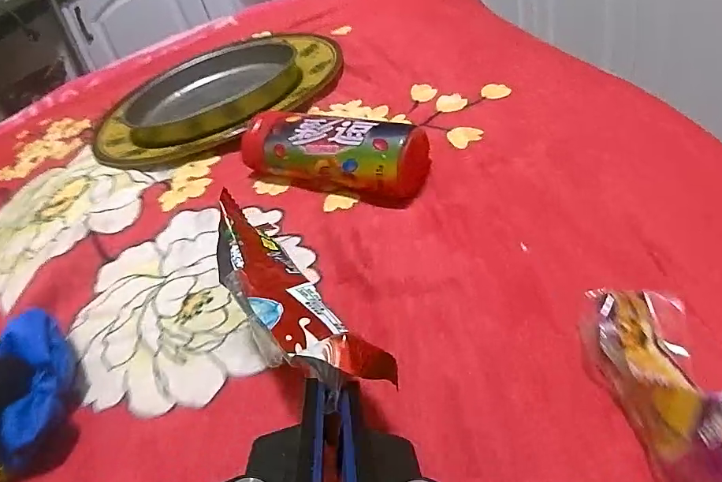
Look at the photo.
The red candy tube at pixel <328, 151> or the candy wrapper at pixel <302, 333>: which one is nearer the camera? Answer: the candy wrapper
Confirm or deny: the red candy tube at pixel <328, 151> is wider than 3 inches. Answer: no
